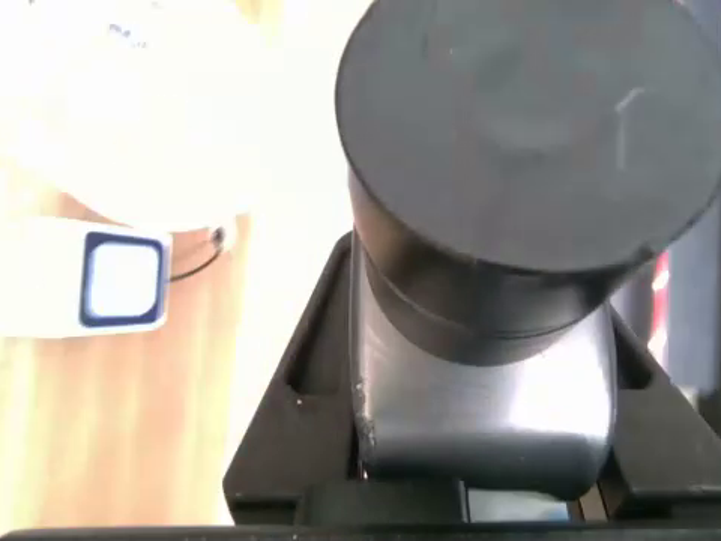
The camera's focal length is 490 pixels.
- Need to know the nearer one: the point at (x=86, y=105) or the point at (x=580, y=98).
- the point at (x=580, y=98)
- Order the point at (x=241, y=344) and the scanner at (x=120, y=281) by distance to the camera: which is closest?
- the scanner at (x=120, y=281)
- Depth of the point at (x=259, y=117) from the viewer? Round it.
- 55 cm
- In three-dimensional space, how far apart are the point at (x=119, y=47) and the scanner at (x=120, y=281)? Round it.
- 24 cm
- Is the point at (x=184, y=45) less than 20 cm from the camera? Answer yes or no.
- no
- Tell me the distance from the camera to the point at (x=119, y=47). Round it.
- 51 cm
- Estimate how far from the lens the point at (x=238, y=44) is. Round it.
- 51 cm
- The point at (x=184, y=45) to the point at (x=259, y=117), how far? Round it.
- 10 cm
